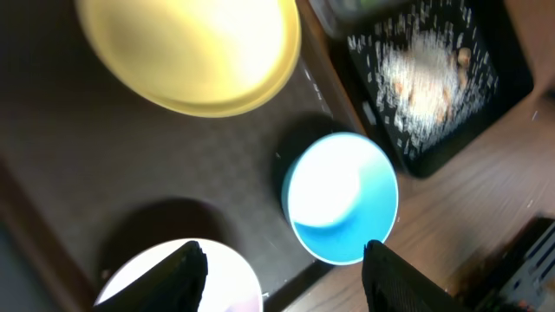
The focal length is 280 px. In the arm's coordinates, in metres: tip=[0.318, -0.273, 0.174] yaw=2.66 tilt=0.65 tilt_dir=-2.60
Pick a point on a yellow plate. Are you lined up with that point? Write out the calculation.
Yellow plate: at (203, 53)
Spot straight below the gripper: (206, 208)
Error right in the picture: about -0.010 m
Error up in the picture: about 0.142 m
Picture right, in the arm's axes = (cos(yaw), sin(yaw)) = (cos(2.66), sin(2.66)) = (-0.886, 0.463)
Picture up, in the arm's axes = (-sin(yaw), cos(yaw)) = (-0.463, -0.886)
Move = error right * picture right + error up * picture up = -0.010 * (-0.886, 0.463) + 0.142 * (-0.463, -0.886) = (-0.057, -0.130) m
New position = tip + move = (0.318, -0.273) + (-0.057, -0.130) = (0.261, -0.403) m
Length of the move = sqrt((-0.057)^2 + (-0.130)^2) = 0.142 m
Lined up (within 0.02 m)? 0.142 >= 0.02, so no
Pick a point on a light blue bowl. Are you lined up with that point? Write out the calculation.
Light blue bowl: at (340, 194)
Spot straight below the gripper: (206, 208)
Error right in the picture: about 0.136 m
Error up in the picture: about 0.012 m
Picture right, in the arm's axes = (cos(yaw), sin(yaw)) = (cos(2.66), sin(2.66)) = (-0.886, 0.463)
Picture up, in the arm's axes = (-sin(yaw), cos(yaw)) = (-0.463, -0.886)
Move = error right * picture right + error up * picture up = 0.136 * (-0.886, 0.463) + 0.012 * (-0.463, -0.886) = (-0.126, 0.052) m
New position = tip + move = (0.318, -0.273) + (-0.126, 0.052) = (0.192, -0.221) m
Length of the move = sqrt((-0.126)^2 + 0.052^2) = 0.136 m
Lined up (within 0.02 m)? 0.136 >= 0.02, so no
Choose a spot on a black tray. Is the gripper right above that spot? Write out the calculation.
Black tray: at (422, 160)
Spot straight below the gripper: (206, 208)
Error right in the picture: about 0.261 m
Error up in the picture: about 0.053 m
Picture right, in the arm's axes = (cos(yaw), sin(yaw)) = (cos(2.66), sin(2.66)) = (-0.886, 0.463)
Picture up, in the arm's axes = (-sin(yaw), cos(yaw)) = (-0.463, -0.886)
Move = error right * picture right + error up * picture up = 0.261 * (-0.886, 0.463) + 0.053 * (-0.463, -0.886) = (-0.256, 0.074) m
New position = tip + move = (0.318, -0.273) + (-0.256, 0.074) = (0.062, -0.199) m
Length of the move = sqrt((-0.256)^2 + 0.074^2) = 0.266 m
Lined up (within 0.02 m)? 0.266 >= 0.02, so no
